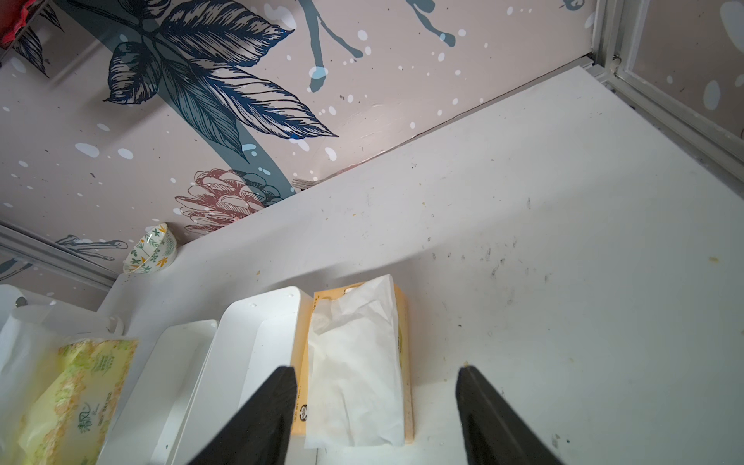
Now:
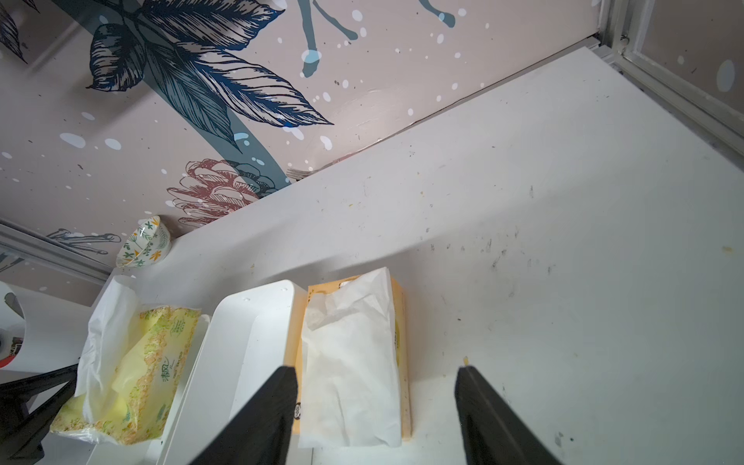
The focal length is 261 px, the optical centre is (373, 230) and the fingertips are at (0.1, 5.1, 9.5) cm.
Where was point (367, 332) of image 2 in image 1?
[372, 337]
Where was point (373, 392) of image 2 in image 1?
[377, 394]
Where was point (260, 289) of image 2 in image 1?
[267, 295]
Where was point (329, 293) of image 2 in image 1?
[334, 299]
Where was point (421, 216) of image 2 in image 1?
[423, 226]
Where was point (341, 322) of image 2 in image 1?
[346, 326]
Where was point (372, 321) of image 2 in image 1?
[377, 326]
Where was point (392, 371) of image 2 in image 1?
[395, 374]
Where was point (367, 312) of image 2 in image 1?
[371, 317]
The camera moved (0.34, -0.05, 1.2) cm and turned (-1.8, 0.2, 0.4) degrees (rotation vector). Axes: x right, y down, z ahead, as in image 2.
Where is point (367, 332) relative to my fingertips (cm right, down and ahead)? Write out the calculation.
Match in image 1: (372, 337)
Lens distortion: small
With the camera's turn undone = (372, 337) rotated by (1.8, -0.2, -0.4) degrees = (372, 328)
Disparity in x = 372 - 367 = 5 px, too small to triangulate
Estimated depth ~ 20.9 cm
Right of the camera ~ -0.4 cm
Down from the camera ~ 7.7 cm
From the fingertips = (right, down, depth) - fingertips = (-0.4, 7.7, 20.9) - (0.1, 5.1, 9.5) = (-0.5, 2.6, 11.4) cm
Would closing now pinch that exact spot? no
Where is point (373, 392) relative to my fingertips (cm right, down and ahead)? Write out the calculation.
Match in image 1: (377, 394)
Lens distortion: small
With the camera's turn undone = (377, 394) rotated by (1.8, -0.2, -0.4) degrees = (377, 383)
Disparity in y = 383 - 392 = -9 px, too small to triangulate
Estimated depth ~ 19.1 cm
Right of the camera ~ 0.0 cm
Down from the camera ~ 11.1 cm
From the fingertips = (right, down, depth) - fingertips = (0.0, 11.1, 19.1) - (0.1, 5.1, 9.5) = (-0.1, 6.0, 9.6) cm
Would closing now pinch that exact spot? no
